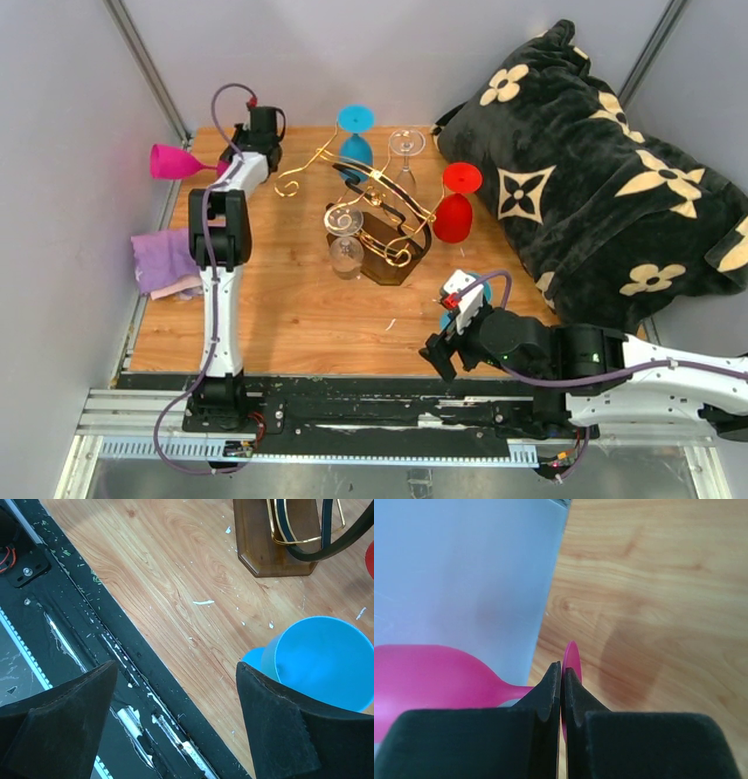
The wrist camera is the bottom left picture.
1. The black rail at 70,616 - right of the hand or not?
Nope.
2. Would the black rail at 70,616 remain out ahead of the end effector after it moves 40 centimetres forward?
Nope.
